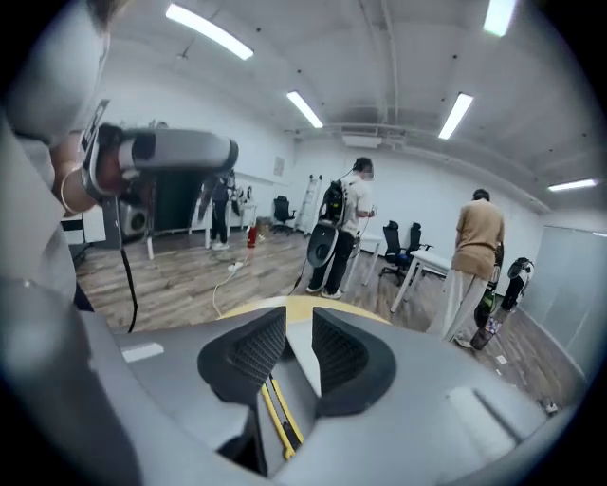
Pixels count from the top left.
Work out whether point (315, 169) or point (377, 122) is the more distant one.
point (315, 169)
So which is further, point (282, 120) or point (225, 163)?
point (282, 120)
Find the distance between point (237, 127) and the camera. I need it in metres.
about 2.50m
